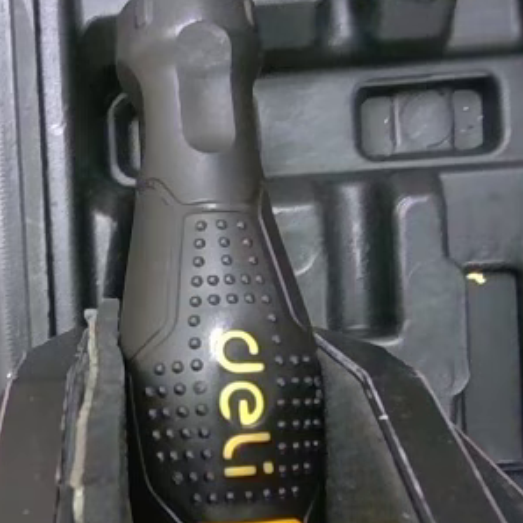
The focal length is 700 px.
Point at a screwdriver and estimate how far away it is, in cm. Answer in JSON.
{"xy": [227, 444], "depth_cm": 7.5}
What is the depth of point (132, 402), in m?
0.079
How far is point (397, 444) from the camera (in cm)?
6.4
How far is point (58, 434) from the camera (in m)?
0.064
